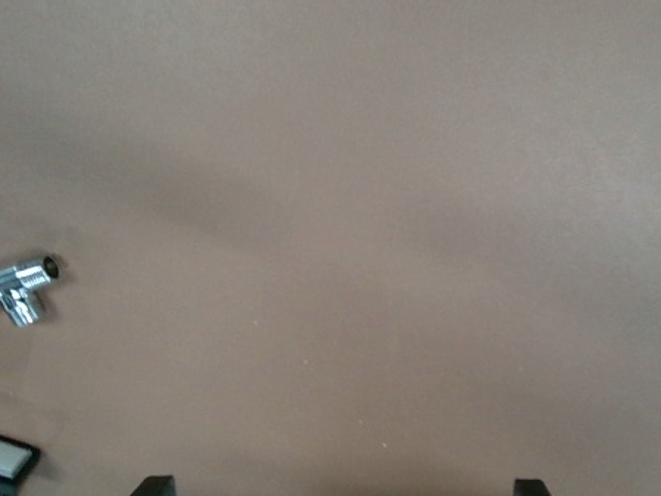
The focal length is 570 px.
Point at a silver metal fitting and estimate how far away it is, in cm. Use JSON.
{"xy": [8, 287], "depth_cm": 33.9}
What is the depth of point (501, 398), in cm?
39.8
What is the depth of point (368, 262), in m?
0.363
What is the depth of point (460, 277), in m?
0.368
